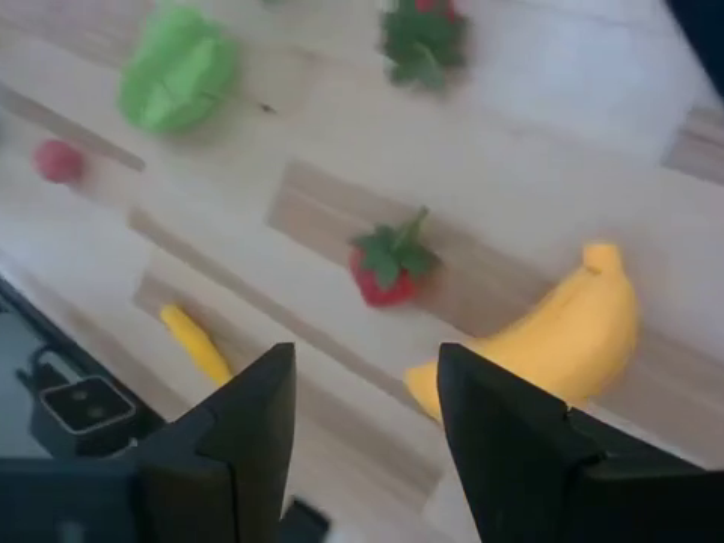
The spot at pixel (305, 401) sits 254 mm from the camera.
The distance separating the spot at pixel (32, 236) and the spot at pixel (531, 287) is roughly 351 mm.
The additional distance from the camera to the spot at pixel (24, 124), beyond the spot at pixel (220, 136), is 79 mm.
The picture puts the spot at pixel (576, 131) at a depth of 200 mm.
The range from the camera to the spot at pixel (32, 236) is 351 mm.
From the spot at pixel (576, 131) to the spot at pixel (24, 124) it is 378 mm.
